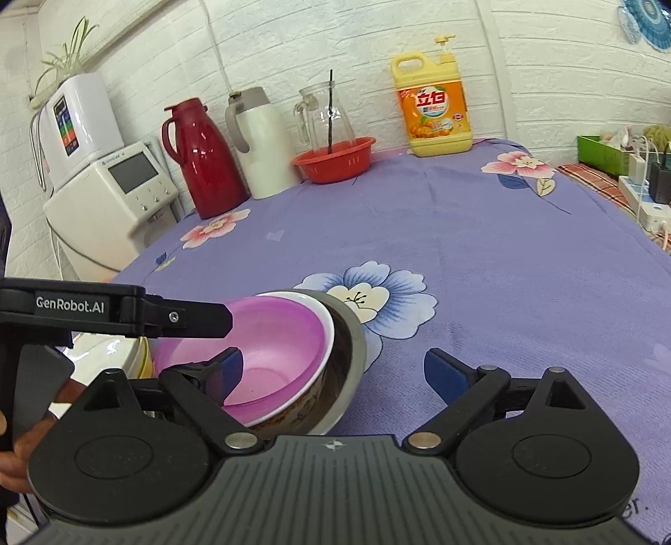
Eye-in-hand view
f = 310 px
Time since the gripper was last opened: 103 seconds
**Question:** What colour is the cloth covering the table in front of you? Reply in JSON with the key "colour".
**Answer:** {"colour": "purple"}

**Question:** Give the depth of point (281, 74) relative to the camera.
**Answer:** 65.7 cm

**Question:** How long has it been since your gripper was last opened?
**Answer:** It has been 103 seconds since my gripper was last opened.

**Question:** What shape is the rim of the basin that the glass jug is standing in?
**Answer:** The rim of the basin is round.

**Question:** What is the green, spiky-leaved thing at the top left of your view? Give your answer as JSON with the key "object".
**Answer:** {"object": "plant"}

